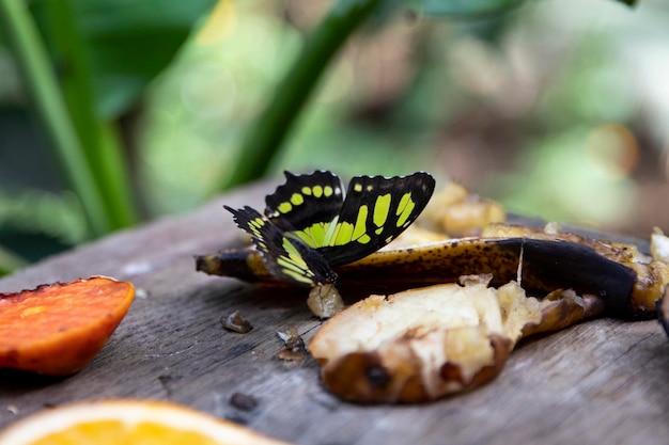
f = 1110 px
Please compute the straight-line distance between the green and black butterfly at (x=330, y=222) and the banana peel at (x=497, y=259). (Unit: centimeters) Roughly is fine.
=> Straight line: 6 cm.
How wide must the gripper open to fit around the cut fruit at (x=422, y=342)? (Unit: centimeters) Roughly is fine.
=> Approximately 4 cm.
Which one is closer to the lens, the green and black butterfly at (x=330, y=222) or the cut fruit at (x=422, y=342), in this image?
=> It looks like the cut fruit is nearer.
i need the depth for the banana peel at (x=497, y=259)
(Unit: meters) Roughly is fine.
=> I'd estimate 0.41 m.
